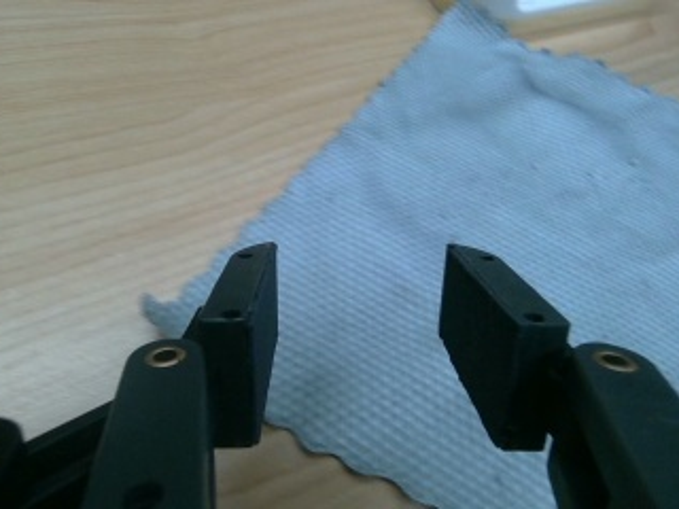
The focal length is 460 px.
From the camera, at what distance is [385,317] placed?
0.472 ft

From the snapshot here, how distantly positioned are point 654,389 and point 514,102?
0.598 ft

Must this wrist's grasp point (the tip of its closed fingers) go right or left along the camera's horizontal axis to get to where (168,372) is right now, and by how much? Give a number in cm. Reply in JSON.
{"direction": "left", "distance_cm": 2.8}

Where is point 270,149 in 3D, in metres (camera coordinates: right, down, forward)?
(-0.027, -0.041, 0.178)

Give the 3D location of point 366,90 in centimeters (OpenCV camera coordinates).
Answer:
(1.2, -7.4, 20.9)

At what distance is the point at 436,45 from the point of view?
0.770ft

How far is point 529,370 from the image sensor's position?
0.07 meters

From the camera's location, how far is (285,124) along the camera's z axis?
0.616ft

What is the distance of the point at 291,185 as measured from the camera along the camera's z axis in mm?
169

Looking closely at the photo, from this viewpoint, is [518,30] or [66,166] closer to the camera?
[66,166]

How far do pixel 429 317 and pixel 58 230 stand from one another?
0.399ft

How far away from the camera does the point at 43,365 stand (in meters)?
0.12

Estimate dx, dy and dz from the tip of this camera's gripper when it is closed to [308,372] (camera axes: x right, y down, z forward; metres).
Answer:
(-0.013, 0.026, 0.016)

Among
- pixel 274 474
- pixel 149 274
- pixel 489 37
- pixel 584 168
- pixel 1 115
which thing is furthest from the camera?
pixel 489 37

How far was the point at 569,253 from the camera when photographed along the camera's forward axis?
172mm

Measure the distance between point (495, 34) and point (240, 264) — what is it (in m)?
0.22

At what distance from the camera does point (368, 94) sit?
0.680 ft

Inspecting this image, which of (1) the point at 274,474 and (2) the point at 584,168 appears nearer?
(1) the point at 274,474

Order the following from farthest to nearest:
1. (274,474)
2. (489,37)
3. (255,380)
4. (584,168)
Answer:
1. (489,37)
2. (584,168)
3. (274,474)
4. (255,380)

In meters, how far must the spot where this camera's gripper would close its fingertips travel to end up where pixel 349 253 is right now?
0.04

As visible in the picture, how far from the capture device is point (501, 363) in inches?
3.07

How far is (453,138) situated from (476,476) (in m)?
0.13

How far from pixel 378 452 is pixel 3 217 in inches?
5.36

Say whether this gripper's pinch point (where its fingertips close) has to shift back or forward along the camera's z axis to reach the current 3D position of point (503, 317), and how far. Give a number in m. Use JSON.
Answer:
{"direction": "back", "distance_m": 0.037}

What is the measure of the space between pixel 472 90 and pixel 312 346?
15.1cm

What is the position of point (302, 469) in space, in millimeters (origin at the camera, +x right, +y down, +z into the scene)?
(-10, 55, 118)

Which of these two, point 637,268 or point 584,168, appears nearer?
point 637,268
